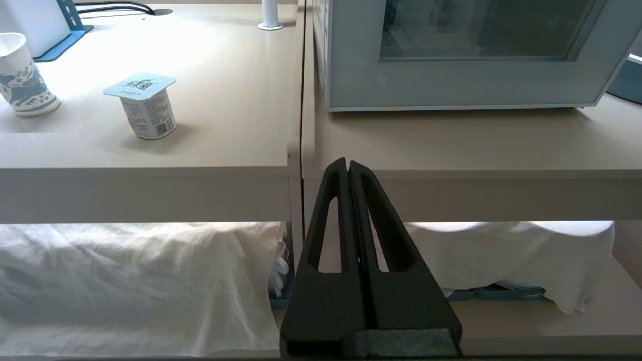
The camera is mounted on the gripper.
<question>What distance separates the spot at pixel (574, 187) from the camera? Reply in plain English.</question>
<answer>The z-distance from the camera to the spot at pixel (574, 187) is 41.0 cm.</answer>
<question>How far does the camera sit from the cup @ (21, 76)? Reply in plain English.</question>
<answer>The depth of the cup @ (21, 76) is 41.0 cm.</answer>
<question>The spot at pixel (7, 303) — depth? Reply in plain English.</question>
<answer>Seen from the camera, the spot at pixel (7, 303) lies at a depth of 70.5 cm.</answer>
